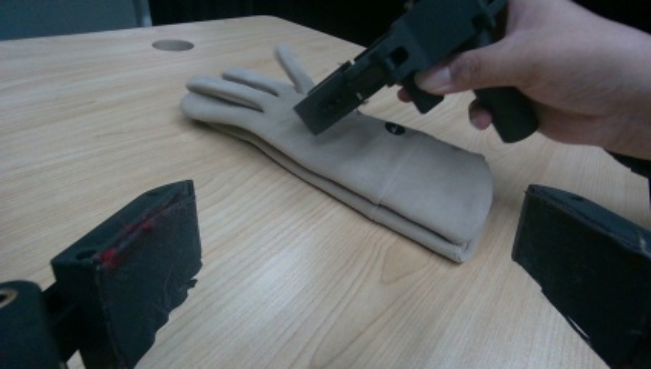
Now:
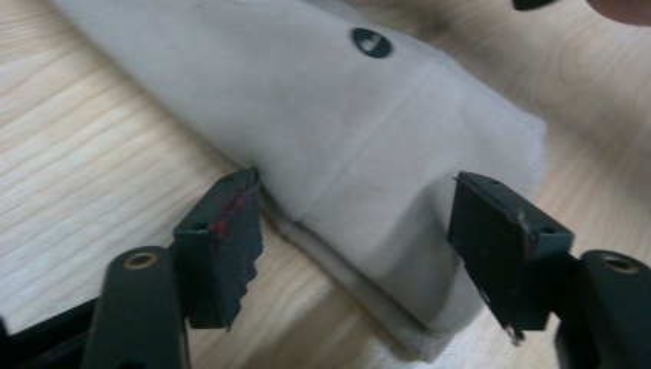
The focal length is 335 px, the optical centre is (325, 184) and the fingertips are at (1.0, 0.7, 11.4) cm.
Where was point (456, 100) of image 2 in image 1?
[438, 148]
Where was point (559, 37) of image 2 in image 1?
[483, 133]
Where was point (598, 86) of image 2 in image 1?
[515, 151]
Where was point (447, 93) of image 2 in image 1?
[433, 145]
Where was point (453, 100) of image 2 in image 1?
[437, 148]
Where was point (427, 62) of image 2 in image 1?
[421, 134]
